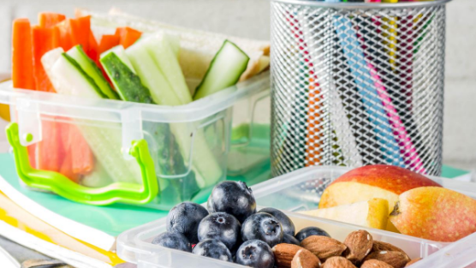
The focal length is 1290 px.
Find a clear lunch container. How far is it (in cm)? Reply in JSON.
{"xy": [163, 133], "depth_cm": 67.2}
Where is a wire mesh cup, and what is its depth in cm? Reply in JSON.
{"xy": [357, 85], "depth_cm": 66.3}
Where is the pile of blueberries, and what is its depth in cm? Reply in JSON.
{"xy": [230, 228], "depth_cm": 53.7}
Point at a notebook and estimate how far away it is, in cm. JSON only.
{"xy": [31, 231], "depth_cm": 64.9}
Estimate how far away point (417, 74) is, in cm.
67.3
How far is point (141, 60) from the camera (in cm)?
69.1
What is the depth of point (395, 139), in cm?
67.0
